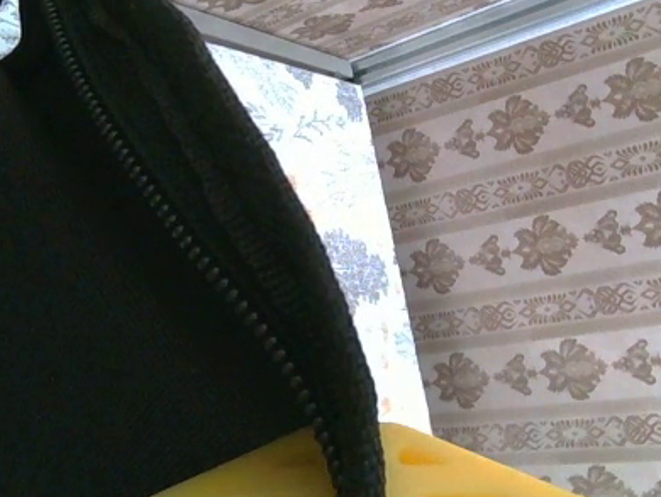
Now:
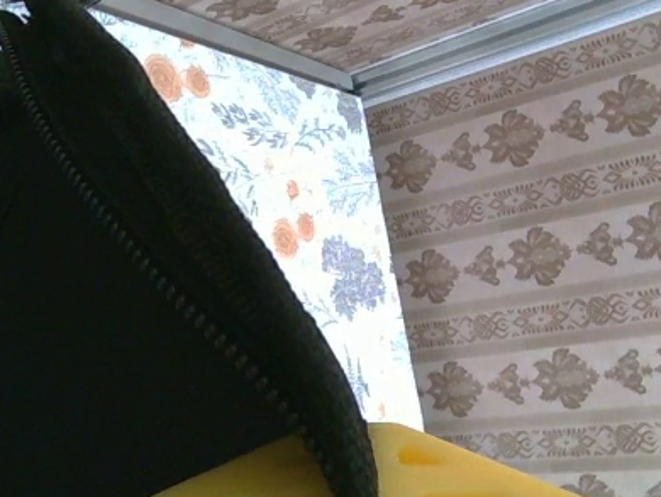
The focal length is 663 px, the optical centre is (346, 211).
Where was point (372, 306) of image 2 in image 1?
[374, 299]
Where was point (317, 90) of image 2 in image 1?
[315, 80]
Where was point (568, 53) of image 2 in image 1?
[573, 36]
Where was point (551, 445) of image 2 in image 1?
[560, 436]
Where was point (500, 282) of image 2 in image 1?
[506, 272]
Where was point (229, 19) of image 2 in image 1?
[222, 10]
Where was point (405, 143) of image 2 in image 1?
[407, 131]
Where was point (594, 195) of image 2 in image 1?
[601, 182]
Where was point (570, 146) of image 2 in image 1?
[576, 132]
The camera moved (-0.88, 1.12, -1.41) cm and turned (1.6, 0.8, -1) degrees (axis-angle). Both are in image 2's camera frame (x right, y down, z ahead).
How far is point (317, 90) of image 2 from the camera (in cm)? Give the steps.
In image 1: (315, 80)
Lens distortion: small
With the camera's turn undone = (315, 80) rotated by (-1.6, -0.8, 1) degrees = (308, 98)
Disparity in x = 308 - 317 = -9 px, too small to triangulate
Estimated depth ≈ 72.0 cm
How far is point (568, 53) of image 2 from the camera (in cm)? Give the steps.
In image 1: (573, 36)
Lens distortion: small
With the camera's turn undone = (573, 36) rotated by (-1.6, -0.8, 1) degrees = (564, 60)
Disparity in y = 60 - 53 = 7 px, too small to triangulate
Estimated depth ≈ 74.6 cm
